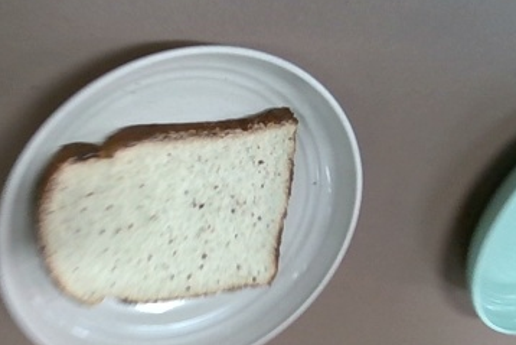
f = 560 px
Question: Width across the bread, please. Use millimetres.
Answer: 140

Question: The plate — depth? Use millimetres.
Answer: 317

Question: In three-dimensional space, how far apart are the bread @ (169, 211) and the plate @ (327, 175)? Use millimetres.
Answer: 95

